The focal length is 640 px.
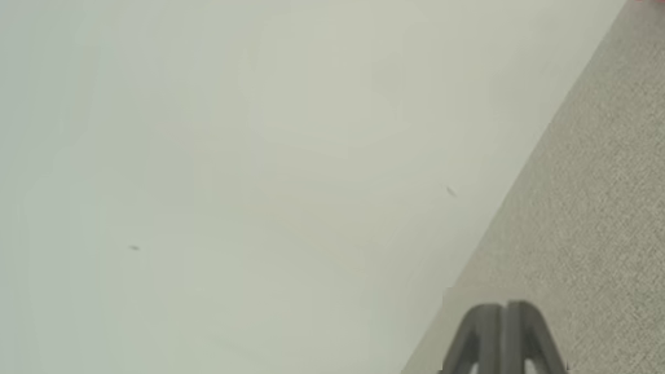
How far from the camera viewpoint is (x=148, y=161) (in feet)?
1.91

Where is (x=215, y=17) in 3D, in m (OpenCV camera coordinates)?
(-0.081, -0.123, 0.545)

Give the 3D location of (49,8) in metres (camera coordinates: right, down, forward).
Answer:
(-0.194, -0.123, 0.553)

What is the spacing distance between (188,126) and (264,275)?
0.14 metres

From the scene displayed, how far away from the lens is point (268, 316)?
622 millimetres

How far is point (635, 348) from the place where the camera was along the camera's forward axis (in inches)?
10.41

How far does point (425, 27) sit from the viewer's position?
0.53 m

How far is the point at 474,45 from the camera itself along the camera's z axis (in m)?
0.53

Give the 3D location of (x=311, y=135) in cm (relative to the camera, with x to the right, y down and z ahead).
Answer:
(-1.5, -4.2, 56.6)

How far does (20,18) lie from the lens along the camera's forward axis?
1.828ft

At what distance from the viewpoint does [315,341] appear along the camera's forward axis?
628mm

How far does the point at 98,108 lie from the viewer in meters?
0.57

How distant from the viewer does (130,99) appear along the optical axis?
0.57 metres

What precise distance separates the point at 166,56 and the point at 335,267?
0.21 m
